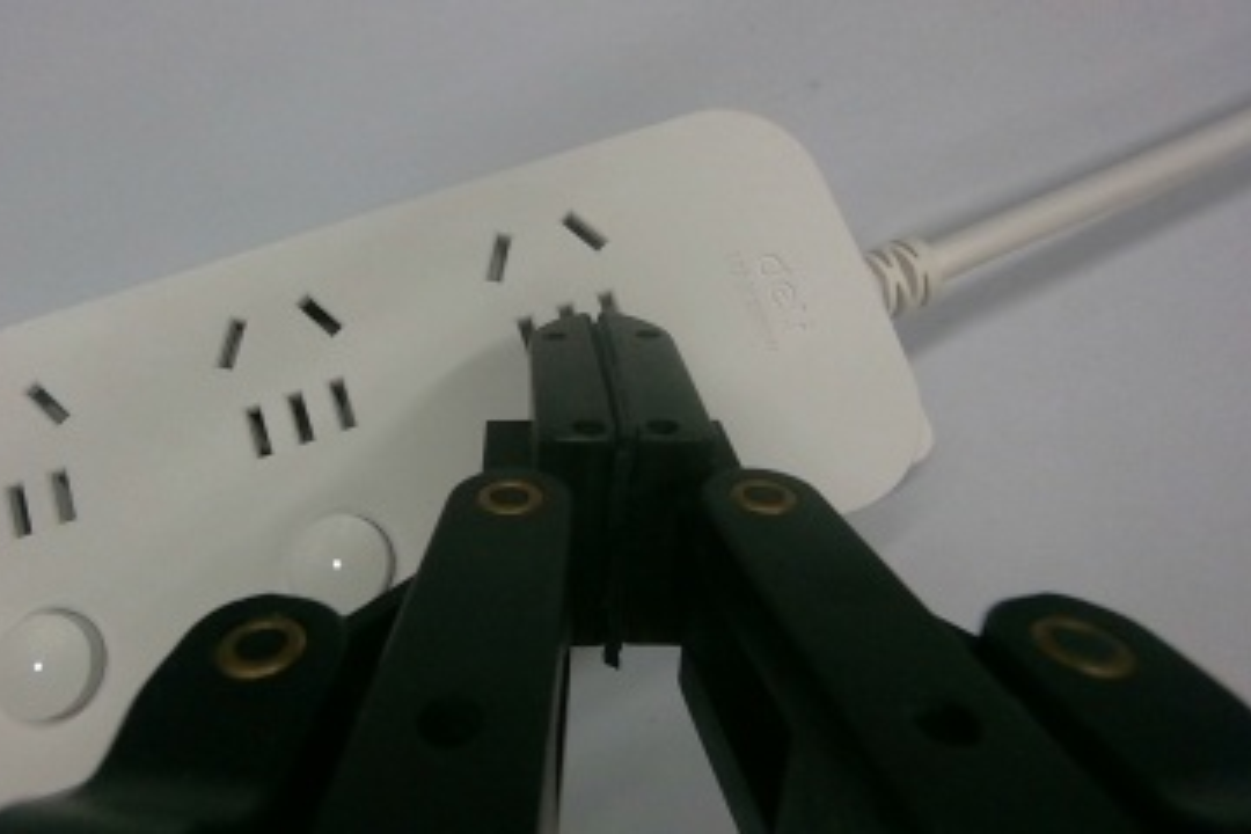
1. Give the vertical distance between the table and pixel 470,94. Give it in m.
It's 0.000 m up.
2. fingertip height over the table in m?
The tips are 0.037 m up.
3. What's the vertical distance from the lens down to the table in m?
It's 0.141 m up.
